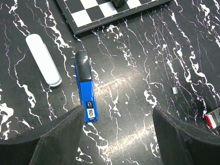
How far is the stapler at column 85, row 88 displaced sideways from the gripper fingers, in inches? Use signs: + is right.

-2.7

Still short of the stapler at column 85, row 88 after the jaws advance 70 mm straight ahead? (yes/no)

yes

